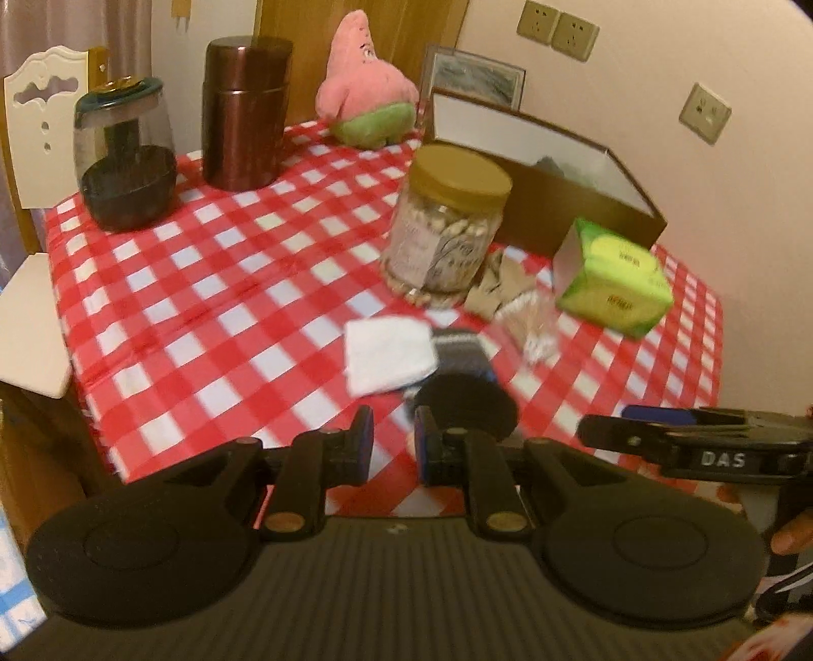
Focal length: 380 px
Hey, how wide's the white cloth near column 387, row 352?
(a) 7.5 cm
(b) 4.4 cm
a

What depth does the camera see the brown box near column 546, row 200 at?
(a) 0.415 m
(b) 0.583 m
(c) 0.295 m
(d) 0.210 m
a

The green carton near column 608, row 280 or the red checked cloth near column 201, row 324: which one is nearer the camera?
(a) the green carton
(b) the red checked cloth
b

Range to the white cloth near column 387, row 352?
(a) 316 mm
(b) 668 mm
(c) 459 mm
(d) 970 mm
a

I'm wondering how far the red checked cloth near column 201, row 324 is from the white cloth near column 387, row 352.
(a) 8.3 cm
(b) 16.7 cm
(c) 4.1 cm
b

